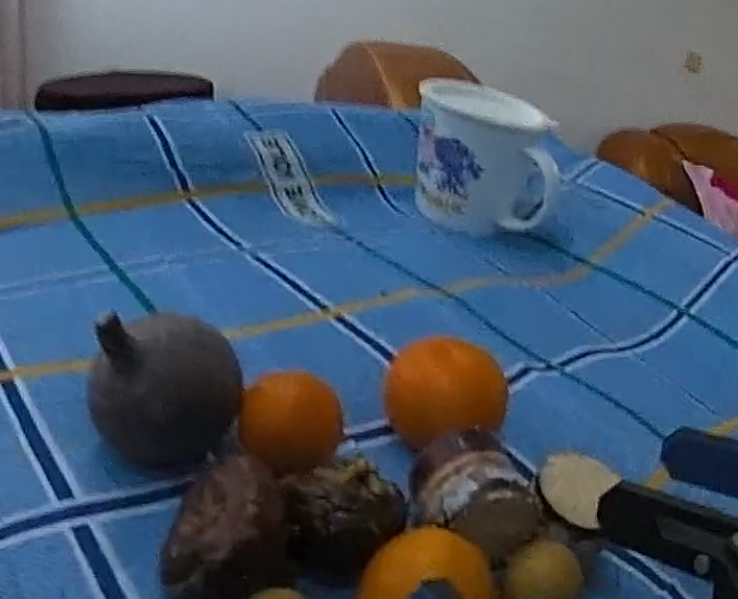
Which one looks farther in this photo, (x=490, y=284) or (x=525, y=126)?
(x=525, y=126)

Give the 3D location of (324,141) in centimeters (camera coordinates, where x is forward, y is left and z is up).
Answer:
(48.1, 3.0, 12.1)

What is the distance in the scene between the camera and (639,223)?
1.521 feet

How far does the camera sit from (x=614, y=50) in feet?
8.22

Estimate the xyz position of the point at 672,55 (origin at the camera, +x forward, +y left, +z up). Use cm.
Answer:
(252.4, -142.4, 113.4)

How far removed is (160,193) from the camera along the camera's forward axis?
0.39 m

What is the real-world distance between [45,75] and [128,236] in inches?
92.66

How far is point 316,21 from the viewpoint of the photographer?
2.35 meters

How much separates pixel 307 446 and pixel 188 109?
0.32 m

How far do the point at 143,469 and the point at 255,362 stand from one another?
0.08 metres

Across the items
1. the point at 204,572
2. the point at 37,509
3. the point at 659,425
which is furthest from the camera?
the point at 659,425

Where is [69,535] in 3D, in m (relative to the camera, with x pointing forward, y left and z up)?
(0.158, 0.084, -0.067)

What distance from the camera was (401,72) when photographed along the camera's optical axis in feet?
4.73

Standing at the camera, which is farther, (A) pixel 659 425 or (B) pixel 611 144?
(B) pixel 611 144

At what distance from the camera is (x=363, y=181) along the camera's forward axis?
1.600 feet

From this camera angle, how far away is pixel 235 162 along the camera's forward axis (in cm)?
42.9

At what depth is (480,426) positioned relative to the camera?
0.22m

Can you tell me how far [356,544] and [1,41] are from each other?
2.42 m

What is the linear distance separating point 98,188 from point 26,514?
26.3cm

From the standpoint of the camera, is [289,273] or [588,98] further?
[588,98]

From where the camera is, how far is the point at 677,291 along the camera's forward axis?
1.334 ft

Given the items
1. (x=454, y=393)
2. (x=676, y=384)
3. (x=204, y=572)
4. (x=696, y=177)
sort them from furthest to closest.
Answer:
(x=696, y=177) → (x=676, y=384) → (x=454, y=393) → (x=204, y=572)

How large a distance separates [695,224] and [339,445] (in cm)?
38.2
